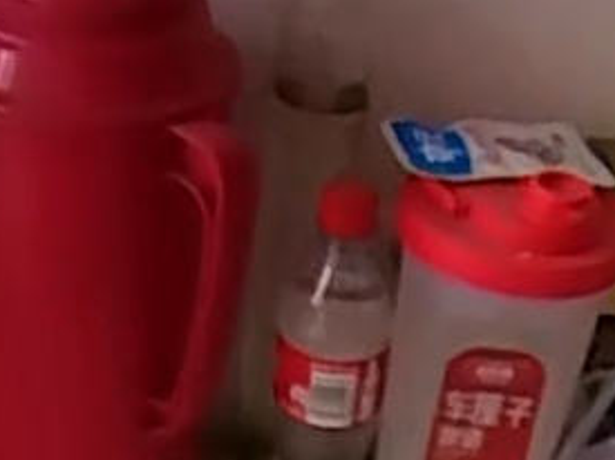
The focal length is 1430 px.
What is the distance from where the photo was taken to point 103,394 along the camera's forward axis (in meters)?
0.734

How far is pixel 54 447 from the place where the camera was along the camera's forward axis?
2.452 feet

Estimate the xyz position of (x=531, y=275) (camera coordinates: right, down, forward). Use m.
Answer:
(0.104, 0.022, 0.679)

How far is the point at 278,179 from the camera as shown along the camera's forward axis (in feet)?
2.537

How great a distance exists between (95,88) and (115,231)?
7.3 cm

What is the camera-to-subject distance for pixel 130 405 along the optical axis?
74.0 centimetres

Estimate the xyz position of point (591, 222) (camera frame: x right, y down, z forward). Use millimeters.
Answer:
(131, -3, 675)

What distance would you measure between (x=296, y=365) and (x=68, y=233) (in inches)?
6.04

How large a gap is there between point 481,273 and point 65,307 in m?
0.203

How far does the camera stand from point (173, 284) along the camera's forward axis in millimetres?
696

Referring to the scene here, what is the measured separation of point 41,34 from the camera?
0.634 m

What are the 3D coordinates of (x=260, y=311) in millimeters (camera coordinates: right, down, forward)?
(-28, 49, 857)

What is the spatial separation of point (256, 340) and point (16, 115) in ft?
0.951

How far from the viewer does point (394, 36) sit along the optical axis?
0.817 meters

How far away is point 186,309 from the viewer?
0.707m

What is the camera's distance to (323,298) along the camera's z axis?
0.777 m
